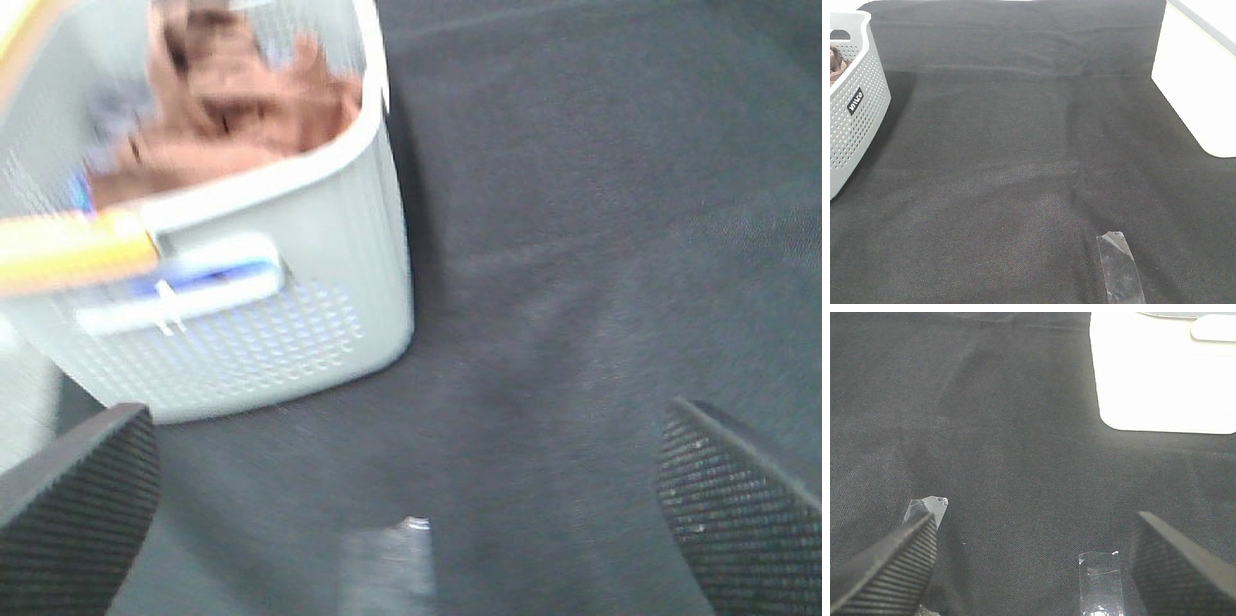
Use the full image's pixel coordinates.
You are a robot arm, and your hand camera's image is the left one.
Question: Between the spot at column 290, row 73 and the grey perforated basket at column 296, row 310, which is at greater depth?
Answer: spot at column 290, row 73

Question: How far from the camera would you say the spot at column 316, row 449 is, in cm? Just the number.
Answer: 42.0

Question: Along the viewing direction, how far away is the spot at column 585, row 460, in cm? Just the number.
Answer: 38.4

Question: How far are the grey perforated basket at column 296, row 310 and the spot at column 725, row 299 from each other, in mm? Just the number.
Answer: 290

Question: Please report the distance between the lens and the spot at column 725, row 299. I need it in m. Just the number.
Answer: 0.437

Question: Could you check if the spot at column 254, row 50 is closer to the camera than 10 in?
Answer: nope

